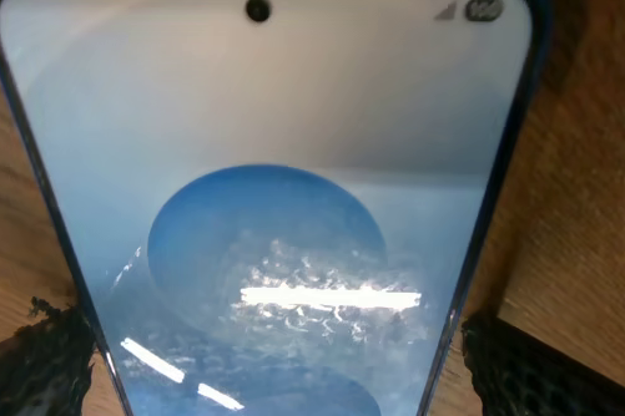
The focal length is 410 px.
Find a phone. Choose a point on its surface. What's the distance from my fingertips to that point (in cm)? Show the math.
Where the fingertips would meet: pixel (284, 335), depth ≈ 9.5 cm
Phone: pixel (267, 115), depth ≈ 6.1 cm
Forward = object depth − fingertip depth = 6.1 − 9.5 = -3.4 cm
Right of the fingertips ≈ -0.2 cm
Down from the fingertips ≈ -4.5 cm
Straight-line distance = √(forward² + right² + down²) = √((-3.4)² + (-0.2)² + (-4.5)²) = 5.6 cm
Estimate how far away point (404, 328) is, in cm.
8.5
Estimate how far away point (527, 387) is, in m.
0.079
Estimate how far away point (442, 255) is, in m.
0.075
